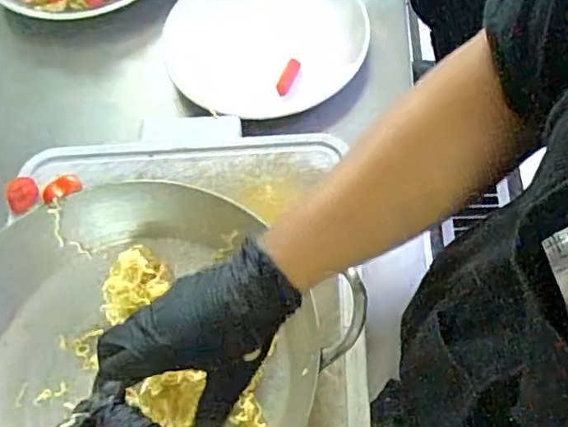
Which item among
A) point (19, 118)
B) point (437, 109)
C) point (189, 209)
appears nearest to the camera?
point (437, 109)

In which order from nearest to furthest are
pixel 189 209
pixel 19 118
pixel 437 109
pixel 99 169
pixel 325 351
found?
pixel 437 109 < pixel 325 351 < pixel 189 209 < pixel 99 169 < pixel 19 118

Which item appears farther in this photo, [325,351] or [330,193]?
[325,351]

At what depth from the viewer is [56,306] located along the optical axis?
581mm

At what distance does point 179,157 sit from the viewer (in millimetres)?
631

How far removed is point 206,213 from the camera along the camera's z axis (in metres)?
0.552

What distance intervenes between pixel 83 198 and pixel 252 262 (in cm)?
24.1

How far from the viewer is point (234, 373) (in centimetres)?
37.4

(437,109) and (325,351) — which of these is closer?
(437,109)

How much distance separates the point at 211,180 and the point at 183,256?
0.086 meters

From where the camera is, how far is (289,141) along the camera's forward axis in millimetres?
621

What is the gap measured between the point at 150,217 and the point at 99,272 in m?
0.079

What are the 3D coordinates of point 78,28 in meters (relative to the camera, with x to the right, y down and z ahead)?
(-0.246, -0.221, 0.770)

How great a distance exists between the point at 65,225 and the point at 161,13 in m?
0.343

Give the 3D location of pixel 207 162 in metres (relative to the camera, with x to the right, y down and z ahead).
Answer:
(-0.076, -0.050, 0.624)

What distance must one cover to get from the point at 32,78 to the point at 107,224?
0.294 metres

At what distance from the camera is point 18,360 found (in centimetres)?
54.9

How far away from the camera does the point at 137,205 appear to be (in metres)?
0.562

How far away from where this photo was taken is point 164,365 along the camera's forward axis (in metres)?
0.382

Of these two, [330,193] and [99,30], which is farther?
[99,30]

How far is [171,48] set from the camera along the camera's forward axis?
0.717 meters

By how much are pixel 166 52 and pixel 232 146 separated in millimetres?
166

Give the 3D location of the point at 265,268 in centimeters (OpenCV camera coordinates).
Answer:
(-1.1, 3.6, 37.2)
